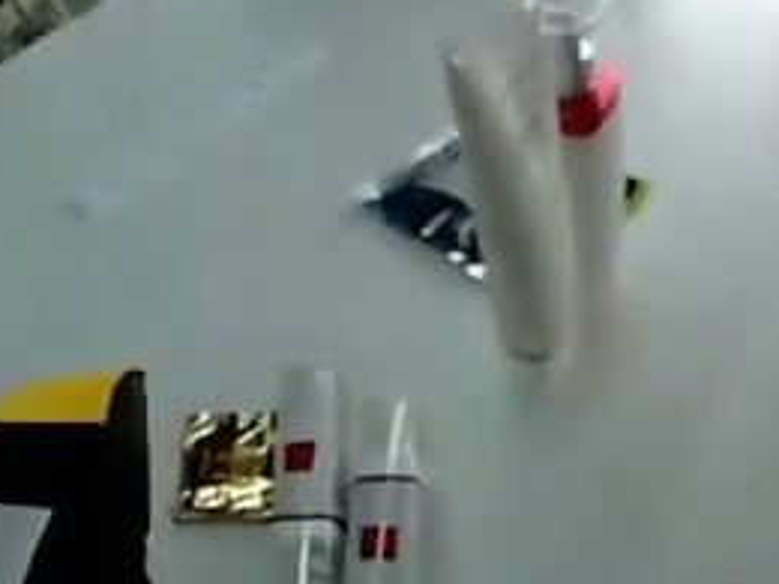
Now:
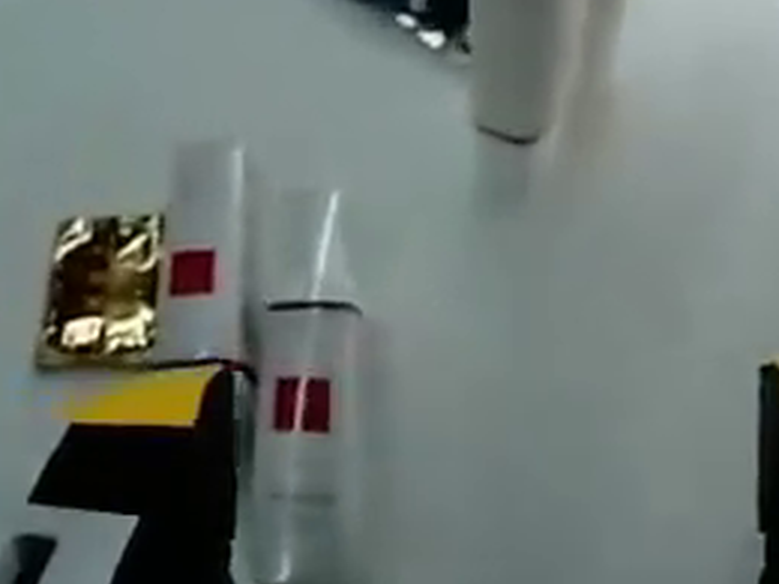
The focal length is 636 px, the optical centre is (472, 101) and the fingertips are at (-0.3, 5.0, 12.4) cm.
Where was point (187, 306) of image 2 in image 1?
[295, 480]
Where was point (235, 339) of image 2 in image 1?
[331, 502]
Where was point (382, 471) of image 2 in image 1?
out of view
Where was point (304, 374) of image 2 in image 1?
[382, 524]
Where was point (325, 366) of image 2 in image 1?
[396, 519]
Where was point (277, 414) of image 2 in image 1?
[361, 550]
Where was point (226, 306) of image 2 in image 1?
[324, 480]
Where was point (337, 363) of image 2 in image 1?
[405, 517]
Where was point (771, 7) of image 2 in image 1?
[773, 193]
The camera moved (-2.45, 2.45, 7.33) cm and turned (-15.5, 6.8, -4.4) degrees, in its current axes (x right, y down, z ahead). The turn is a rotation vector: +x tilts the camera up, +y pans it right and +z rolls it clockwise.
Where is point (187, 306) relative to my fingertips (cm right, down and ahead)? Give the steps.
In image 1: (295, 480)
Lens distortion: too large to triangulate
Estimated depth ≈ 16.6 cm
Right of the camera ≈ -8.4 cm
Down from the camera ≈ 6.0 cm
From the fingertips = (right, down, depth) - fingertips = (-8.4, 6.0, 16.6) - (-0.3, 5.0, 12.4) = (-8.1, 1.0, 4.2) cm
Would the fingertips close on that exact spot? no
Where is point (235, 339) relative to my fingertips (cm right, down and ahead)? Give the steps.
In image 1: (331, 502)
Lens distortion: too large to triangulate
Estimated depth ≈ 16.4 cm
Right of the camera ≈ -6.8 cm
Down from the camera ≈ 6.8 cm
From the fingertips = (right, down, depth) - fingertips = (-6.8, 6.8, 16.4) - (-0.3, 5.0, 12.4) = (-6.5, 1.8, 4.0) cm
Would the fingertips close on that exact spot? no
